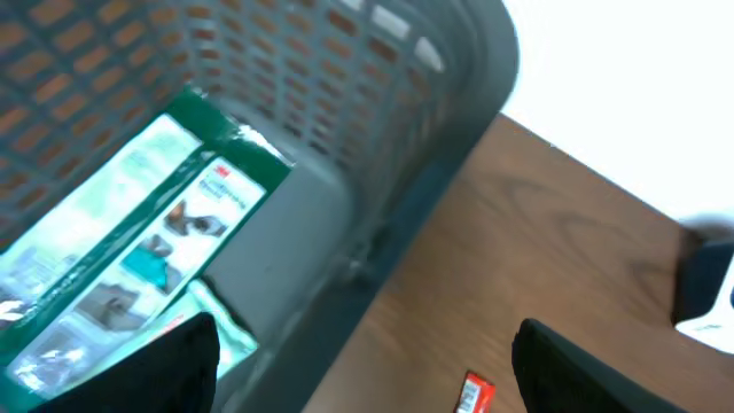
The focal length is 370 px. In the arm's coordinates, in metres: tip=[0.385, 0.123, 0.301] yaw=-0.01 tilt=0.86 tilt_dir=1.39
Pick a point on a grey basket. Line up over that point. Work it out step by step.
Grey basket: at (368, 80)
Where the gripper would land: (347, 343)
Error right in the picture: about 0.022 m
Error up in the picture: about 0.187 m
Picture right, in the arm's axes = (cos(yaw), sin(yaw)) = (cos(-0.01), sin(-0.01)) = (1.000, -0.010)
Picture up, in the arm's axes = (-sin(yaw), cos(yaw)) = (0.010, 1.000)
Move = error right * picture right + error up * picture up = 0.022 * (1.000, -0.010) + 0.187 * (0.010, 1.000) = (0.024, 0.187) m
Goal = tip + move = (0.385, 0.123) + (0.024, 0.187) = (0.409, 0.310) m
Length of the move = sqrt(0.024^2 + 0.187^2) = 0.189 m
Lined up before the move (within 0.02 m)? 0.189 >= 0.02, so no
